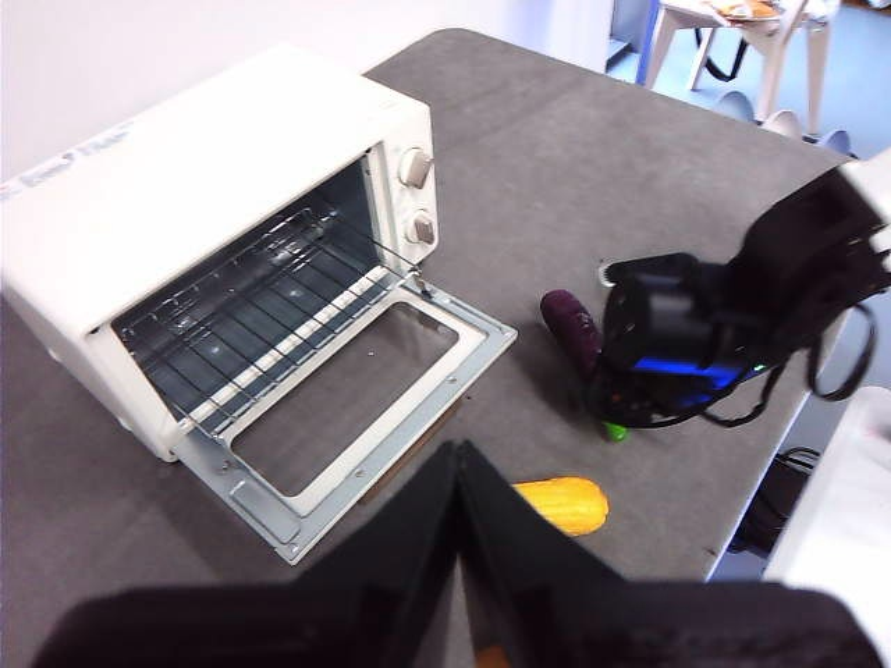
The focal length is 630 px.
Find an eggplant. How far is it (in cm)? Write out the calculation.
Location: (570, 323)
Opposite edges: (559, 343), (592, 320)
Size in the image = sqrt((592 - 559)^2 + (343 - 320)^2) = 40 px
Actual size: about 3.9 cm
Depth = focal length * actual size / size in the image = 630 * 3.9 / 40 = 61.4 cm
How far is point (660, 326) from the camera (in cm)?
39.8
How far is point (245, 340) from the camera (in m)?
0.637
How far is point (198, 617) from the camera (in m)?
0.054
